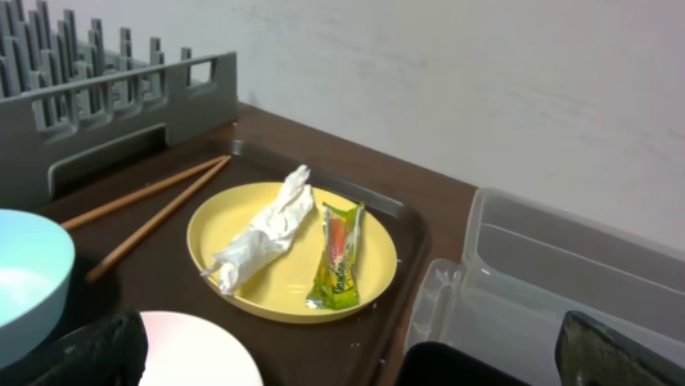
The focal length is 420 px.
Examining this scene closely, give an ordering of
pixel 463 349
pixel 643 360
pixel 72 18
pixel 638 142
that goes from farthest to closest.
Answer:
pixel 72 18
pixel 638 142
pixel 463 349
pixel 643 360

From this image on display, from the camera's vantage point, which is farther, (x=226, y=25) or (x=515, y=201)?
(x=226, y=25)

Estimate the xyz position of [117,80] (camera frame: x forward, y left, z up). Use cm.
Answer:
(40.6, 22.0, 11.0)

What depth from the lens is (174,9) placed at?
0.674 metres

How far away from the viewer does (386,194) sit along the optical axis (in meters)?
0.520

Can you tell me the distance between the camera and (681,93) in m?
0.468

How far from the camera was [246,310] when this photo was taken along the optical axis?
0.308m

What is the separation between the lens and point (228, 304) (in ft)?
1.035

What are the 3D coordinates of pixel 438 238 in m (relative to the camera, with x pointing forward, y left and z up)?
(0.460, -0.106, -0.050)

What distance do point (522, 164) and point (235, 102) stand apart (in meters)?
0.414

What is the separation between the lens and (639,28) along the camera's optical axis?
1.517ft

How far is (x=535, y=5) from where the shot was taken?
0.491 meters

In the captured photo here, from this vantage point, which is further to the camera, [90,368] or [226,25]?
[226,25]

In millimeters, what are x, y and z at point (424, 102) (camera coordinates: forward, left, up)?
(579, -114, 126)

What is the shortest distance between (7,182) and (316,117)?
40.5 centimetres

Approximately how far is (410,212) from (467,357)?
215mm

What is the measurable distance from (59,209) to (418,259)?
329mm

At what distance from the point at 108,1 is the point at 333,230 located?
0.626 metres

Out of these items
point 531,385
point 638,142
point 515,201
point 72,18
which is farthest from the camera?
point 72,18

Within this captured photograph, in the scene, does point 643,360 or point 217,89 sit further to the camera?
point 217,89

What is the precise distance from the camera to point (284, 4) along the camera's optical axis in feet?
1.981

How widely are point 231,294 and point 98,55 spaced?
1.644ft

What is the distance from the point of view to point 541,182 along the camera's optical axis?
0.560m
